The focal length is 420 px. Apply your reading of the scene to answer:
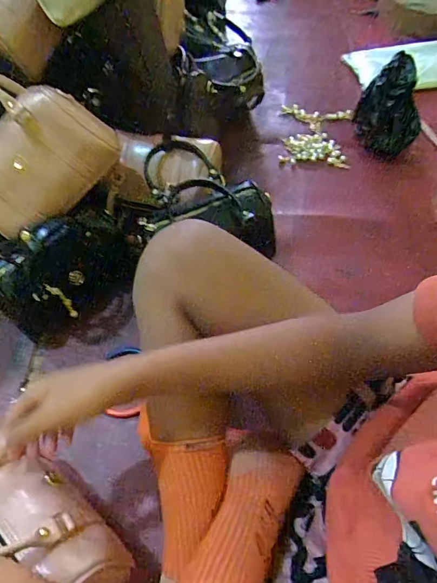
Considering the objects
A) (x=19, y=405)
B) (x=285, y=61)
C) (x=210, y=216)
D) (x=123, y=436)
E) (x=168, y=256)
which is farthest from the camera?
(x=285, y=61)

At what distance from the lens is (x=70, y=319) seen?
0.719 m

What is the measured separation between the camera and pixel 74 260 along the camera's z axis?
26.99 inches

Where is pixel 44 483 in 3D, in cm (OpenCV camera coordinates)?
(-18.2, 20.1, 44.0)

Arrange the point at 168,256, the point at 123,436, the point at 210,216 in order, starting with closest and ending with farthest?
the point at 168,256 → the point at 123,436 → the point at 210,216

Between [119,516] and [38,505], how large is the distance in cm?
20.5

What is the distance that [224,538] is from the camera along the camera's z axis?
461mm

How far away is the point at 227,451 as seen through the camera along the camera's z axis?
528mm

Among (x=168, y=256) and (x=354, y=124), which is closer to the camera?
(x=168, y=256)

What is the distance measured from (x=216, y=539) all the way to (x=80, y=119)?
1.885 ft

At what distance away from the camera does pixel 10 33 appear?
67.3 centimetres

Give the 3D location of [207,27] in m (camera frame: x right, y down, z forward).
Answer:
(-0.029, -0.727, 1.158)

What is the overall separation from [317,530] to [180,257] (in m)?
0.348

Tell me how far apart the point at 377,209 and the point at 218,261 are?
1.851 feet

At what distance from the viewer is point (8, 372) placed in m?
0.689

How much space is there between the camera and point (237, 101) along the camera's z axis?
3.079 ft

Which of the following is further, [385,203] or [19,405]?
[385,203]

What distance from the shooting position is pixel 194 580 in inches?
16.64

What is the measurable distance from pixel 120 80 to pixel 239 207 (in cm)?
36.2

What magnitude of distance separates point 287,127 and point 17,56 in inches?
24.75

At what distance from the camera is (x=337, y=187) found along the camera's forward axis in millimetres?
973

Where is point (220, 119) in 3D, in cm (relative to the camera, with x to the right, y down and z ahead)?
(0.6, -40.1, 97.8)
